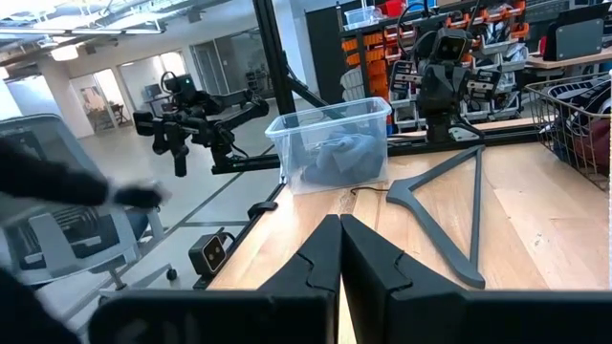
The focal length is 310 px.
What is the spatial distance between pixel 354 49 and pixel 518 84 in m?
1.364

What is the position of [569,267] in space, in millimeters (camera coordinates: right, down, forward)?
(293, 104, 340)

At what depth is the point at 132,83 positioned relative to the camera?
17.176 feet

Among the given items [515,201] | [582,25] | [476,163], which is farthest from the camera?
[582,25]

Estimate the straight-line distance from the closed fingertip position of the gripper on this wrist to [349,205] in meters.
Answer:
0.480

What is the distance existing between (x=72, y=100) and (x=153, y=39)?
1.716m

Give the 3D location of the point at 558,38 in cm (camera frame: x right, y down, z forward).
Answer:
(156.1, -83.6, 189.1)

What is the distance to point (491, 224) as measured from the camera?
440 mm

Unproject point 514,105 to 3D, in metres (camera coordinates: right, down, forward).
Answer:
(1.437, -0.470, 2.111)

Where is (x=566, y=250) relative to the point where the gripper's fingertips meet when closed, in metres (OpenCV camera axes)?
(0.298, 0.073, 0.254)

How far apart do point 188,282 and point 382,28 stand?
2.357m

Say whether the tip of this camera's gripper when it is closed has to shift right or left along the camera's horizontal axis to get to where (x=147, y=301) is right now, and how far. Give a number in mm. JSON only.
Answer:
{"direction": "left", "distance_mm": 29}

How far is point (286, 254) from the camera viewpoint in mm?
480

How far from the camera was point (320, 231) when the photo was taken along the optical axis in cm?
8.8

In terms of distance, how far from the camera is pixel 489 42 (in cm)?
201.3

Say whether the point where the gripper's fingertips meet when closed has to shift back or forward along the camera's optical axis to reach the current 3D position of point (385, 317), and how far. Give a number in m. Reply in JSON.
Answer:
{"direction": "back", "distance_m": 0.050}

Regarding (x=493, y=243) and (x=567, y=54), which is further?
(x=567, y=54)

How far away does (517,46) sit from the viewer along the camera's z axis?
198.9cm

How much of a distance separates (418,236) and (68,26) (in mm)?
6250

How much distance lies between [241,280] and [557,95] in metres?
0.628

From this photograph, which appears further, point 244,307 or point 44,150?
point 44,150

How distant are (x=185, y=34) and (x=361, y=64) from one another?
3.749 m

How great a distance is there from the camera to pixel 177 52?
5.229m

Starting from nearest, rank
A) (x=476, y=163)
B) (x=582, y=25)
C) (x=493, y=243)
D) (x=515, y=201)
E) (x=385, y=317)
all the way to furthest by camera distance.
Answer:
1. (x=385, y=317)
2. (x=493, y=243)
3. (x=515, y=201)
4. (x=476, y=163)
5. (x=582, y=25)

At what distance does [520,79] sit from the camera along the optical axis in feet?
6.851

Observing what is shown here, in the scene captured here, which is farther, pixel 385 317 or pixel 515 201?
pixel 515 201

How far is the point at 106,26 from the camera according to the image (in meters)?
4.911
